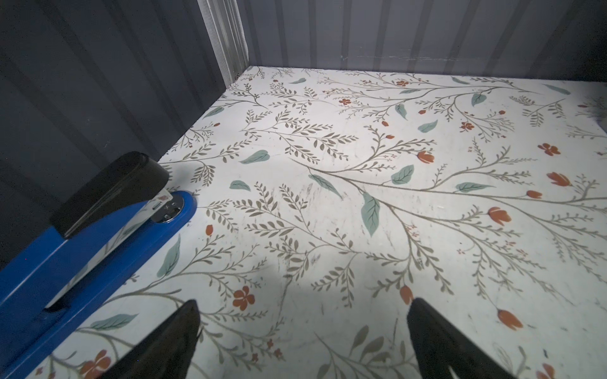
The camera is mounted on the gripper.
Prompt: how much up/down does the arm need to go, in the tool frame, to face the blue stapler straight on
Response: Up 1.5 cm.

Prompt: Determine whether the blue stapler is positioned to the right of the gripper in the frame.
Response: No.

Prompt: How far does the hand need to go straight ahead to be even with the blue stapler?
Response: 5.3 cm.

